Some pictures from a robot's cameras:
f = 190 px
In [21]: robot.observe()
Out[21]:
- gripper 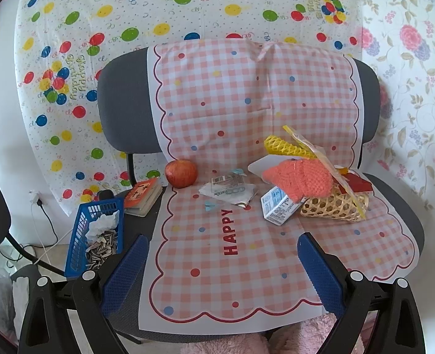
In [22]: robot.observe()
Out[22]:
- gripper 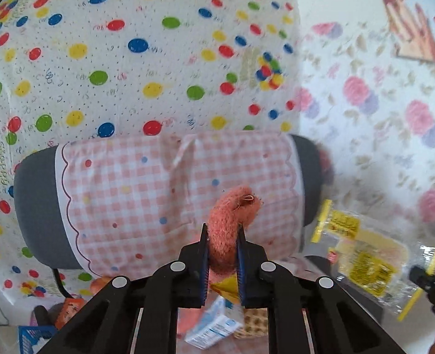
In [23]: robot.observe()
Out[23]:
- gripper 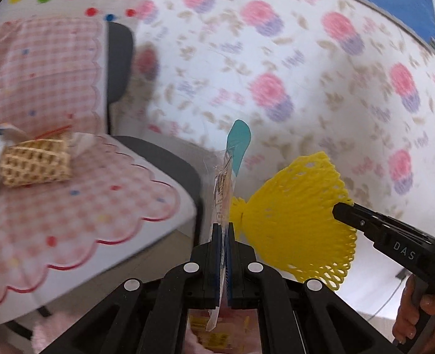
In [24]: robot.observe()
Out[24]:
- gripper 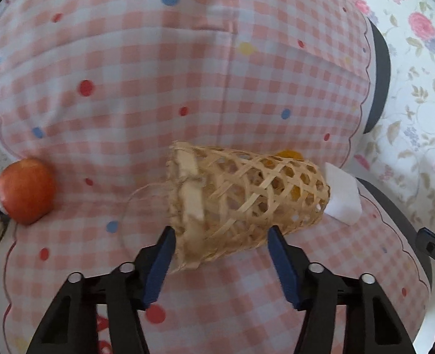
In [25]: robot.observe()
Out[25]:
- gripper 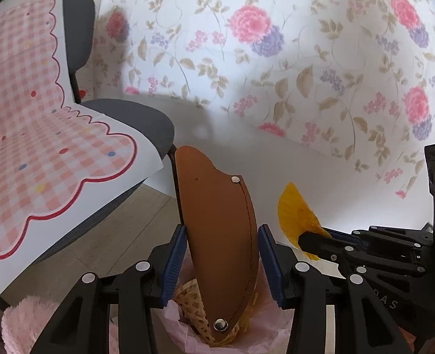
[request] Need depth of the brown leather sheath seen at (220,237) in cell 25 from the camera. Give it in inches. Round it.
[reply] 5
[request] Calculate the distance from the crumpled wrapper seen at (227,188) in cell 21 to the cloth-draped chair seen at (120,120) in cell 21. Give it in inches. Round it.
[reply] 12
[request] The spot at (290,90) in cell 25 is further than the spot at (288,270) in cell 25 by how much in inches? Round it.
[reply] 13
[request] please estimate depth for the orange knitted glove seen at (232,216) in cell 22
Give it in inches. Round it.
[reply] 4
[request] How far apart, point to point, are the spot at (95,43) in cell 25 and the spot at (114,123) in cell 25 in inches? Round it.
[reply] 25
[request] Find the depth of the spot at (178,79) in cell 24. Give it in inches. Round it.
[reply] 6
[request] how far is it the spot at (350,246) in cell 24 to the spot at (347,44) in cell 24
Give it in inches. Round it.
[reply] 12
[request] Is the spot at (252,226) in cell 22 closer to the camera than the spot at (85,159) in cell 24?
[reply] No.
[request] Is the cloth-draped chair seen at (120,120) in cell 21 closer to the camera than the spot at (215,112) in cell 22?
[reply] Yes.
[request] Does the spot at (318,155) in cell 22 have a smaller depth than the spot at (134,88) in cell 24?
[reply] No.
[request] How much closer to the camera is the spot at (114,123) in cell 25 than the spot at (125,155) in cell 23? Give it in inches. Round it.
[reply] 5
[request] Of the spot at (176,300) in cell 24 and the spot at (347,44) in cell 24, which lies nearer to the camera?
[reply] spot at (176,300) in cell 24
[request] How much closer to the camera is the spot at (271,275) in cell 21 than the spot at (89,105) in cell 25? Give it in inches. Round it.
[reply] 3
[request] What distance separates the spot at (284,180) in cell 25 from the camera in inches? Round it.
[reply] 22
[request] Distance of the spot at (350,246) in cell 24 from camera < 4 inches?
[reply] No.
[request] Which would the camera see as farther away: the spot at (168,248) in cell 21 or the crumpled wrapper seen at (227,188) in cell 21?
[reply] crumpled wrapper seen at (227,188) in cell 21
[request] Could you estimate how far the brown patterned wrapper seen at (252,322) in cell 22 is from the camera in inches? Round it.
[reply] 10
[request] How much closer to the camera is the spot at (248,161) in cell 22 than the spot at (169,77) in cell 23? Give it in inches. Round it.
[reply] 7
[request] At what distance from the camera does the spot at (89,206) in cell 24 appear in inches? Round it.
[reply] 7
